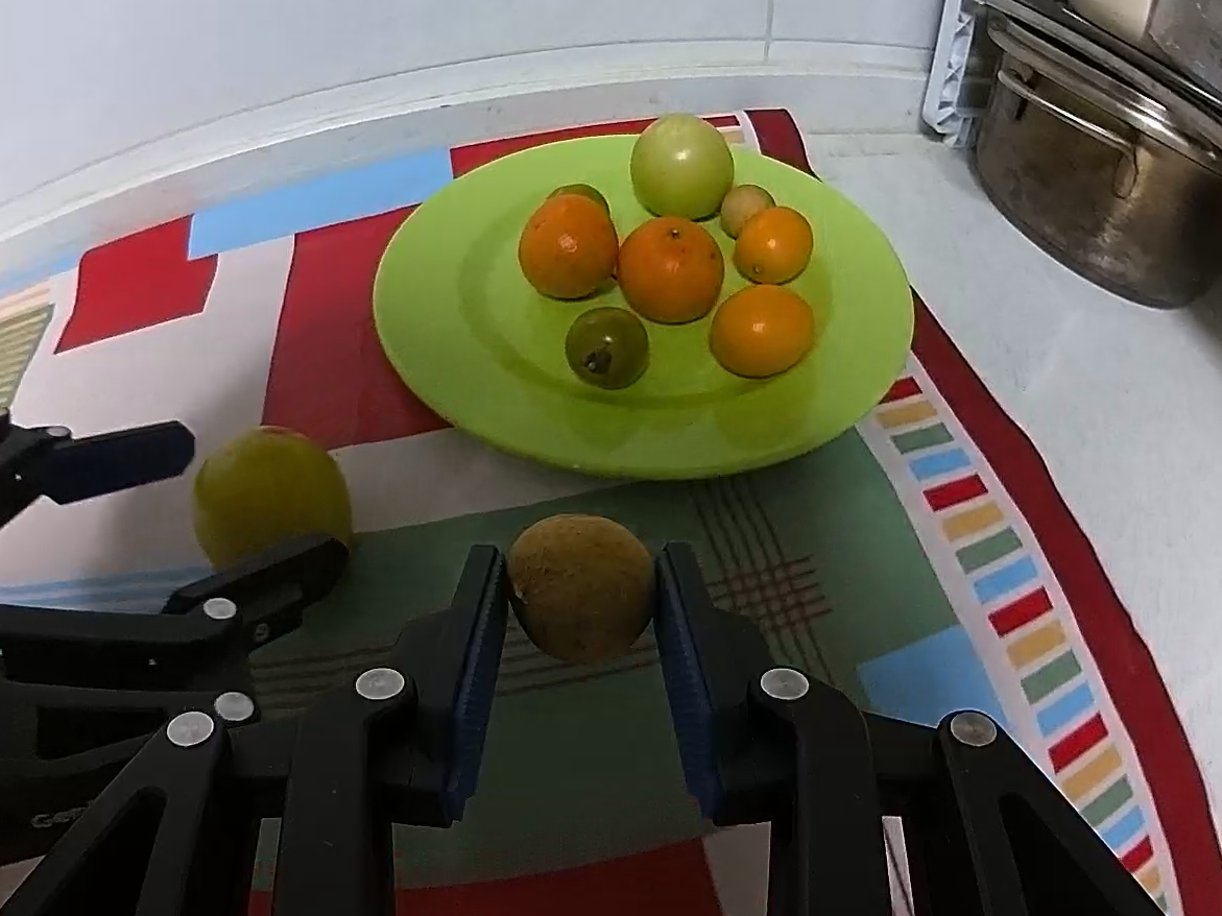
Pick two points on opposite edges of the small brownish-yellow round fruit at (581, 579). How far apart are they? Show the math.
Actual size ≈ 2.8 cm
Edge pixels: (581, 513), (581, 665)
Size in the image = 665 - 513 = 152 px
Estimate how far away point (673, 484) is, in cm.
20.3
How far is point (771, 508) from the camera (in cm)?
19.5
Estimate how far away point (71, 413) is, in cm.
23.5
